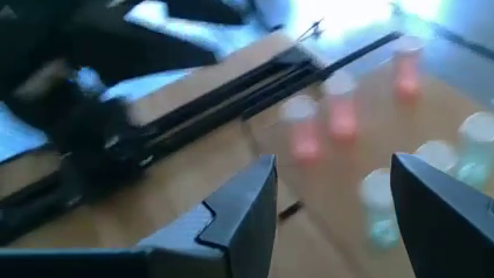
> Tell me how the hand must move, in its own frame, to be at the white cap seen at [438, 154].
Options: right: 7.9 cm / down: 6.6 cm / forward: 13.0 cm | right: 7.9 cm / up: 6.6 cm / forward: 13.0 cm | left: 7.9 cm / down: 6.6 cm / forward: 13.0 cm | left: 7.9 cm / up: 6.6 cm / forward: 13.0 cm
right: 7.9 cm / down: 6.6 cm / forward: 13.0 cm
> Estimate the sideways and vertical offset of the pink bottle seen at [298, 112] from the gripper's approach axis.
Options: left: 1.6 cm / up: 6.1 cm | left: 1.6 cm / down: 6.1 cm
left: 1.6 cm / down: 6.1 cm
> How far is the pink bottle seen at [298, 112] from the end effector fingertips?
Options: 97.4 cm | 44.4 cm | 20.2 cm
20.2 cm
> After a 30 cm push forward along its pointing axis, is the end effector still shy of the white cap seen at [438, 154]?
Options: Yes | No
No
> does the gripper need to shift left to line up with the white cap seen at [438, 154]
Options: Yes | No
No
